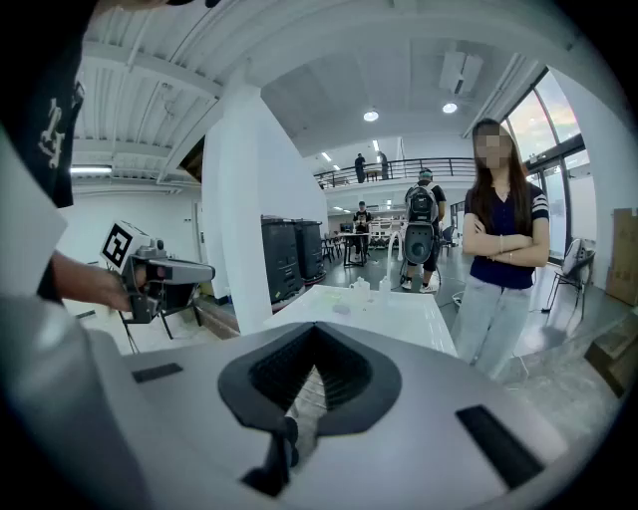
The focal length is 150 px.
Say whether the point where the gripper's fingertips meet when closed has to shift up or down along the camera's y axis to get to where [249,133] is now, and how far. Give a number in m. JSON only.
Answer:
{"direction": "up", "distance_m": 1.025}

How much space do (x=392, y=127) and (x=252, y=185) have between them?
6694 mm

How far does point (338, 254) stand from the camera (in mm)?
4641

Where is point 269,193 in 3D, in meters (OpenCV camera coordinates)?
(-0.848, -0.975, 2.415)

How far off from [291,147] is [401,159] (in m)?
5.192

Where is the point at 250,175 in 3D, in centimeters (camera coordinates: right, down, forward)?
(-54.6, -59.7, 106.7)

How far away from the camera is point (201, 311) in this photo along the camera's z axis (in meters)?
1.556

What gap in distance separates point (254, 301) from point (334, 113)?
648.6cm

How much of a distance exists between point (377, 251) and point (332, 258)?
5.936ft

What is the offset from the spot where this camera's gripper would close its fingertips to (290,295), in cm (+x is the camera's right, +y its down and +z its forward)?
(-33.8, 48.4, 164.2)

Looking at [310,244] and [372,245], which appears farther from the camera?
[372,245]

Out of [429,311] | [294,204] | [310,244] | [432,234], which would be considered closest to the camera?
[429,311]

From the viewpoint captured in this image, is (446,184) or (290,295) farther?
(446,184)

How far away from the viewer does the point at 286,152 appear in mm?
2913

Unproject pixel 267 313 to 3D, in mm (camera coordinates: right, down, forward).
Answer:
(-452, 549, 1224)

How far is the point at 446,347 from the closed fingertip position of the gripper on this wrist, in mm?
542

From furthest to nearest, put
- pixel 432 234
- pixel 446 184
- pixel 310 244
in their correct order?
pixel 446 184 → pixel 310 244 → pixel 432 234

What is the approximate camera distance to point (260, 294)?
117.0 cm

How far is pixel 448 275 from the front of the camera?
2.148 m

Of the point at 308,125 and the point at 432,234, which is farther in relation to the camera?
the point at 308,125

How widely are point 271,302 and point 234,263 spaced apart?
2.213 feet

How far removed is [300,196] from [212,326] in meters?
2.965

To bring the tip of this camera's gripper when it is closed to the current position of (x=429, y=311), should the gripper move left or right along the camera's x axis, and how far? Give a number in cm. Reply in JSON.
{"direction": "right", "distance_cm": 50.3}

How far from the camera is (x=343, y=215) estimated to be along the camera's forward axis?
7.304m

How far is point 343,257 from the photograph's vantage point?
14.607 feet

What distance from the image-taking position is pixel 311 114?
4512mm

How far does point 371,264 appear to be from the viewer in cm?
344.1
